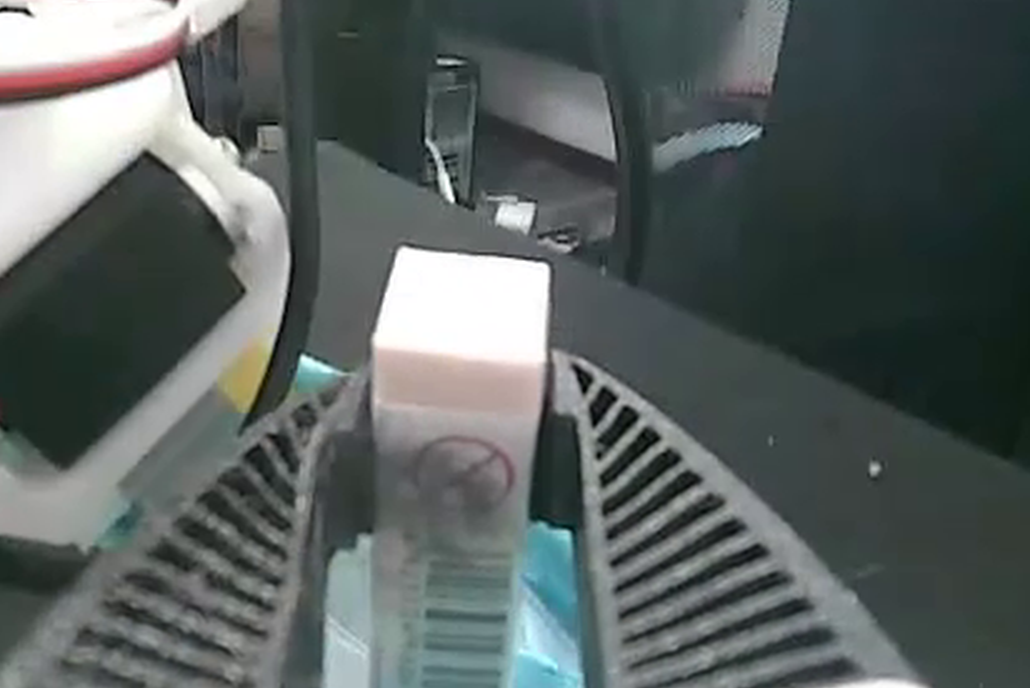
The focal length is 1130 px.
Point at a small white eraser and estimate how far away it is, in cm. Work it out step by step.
Position in the image: (446, 464)
Edges: (378, 496), (525, 503)
Apparent span = √((525 - 378)² + (503 - 496)²) = 147 px
Real span ≈ 1.6 cm
Depth = focal length · real span / apparent span = 1130 · 1.6 / 147 = 12.3 cm
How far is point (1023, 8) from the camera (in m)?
0.617
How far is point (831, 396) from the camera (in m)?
0.472
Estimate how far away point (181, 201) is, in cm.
13.6
